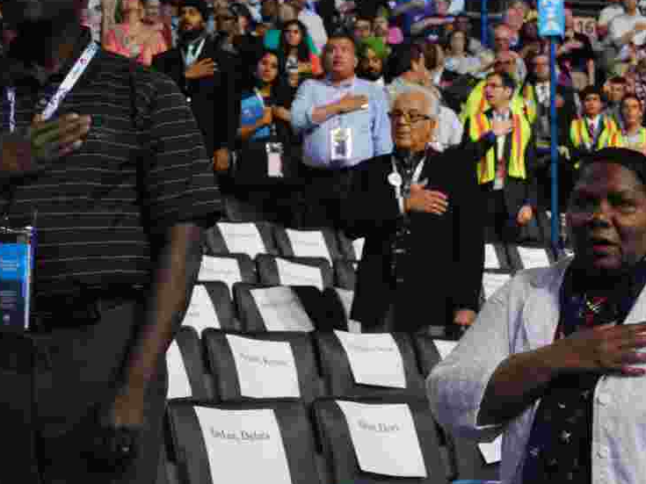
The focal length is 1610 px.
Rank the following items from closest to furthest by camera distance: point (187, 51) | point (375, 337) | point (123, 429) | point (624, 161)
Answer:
point (123, 429) < point (624, 161) < point (375, 337) < point (187, 51)

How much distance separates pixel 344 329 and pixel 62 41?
16.8 ft

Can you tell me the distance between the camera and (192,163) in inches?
117

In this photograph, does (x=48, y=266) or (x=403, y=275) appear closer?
(x=48, y=266)

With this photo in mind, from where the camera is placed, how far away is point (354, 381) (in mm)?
6591

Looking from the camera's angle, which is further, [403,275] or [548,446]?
[403,275]

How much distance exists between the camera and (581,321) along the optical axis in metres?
3.32

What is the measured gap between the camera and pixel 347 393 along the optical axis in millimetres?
6545

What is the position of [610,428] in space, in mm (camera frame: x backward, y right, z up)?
(-3106, 556, -361)

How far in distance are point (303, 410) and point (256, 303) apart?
232cm

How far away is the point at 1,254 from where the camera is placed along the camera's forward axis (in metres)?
2.82

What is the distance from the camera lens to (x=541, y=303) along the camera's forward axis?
11.0 feet

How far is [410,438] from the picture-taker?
5.70 metres

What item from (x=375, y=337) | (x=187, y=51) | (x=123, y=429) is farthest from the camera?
(x=187, y=51)

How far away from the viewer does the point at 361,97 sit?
9.66 m

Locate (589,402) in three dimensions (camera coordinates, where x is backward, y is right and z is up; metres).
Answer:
(-3.18, 0.53, -0.32)

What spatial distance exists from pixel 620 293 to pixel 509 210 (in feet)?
25.3

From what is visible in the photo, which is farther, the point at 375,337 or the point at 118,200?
the point at 375,337

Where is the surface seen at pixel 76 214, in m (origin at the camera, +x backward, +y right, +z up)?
(-2.89, -0.44, 0.05)

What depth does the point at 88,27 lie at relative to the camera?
122 inches

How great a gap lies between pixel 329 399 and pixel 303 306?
2.32m

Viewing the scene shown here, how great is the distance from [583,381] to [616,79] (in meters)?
9.84

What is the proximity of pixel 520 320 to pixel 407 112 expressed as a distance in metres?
3.96
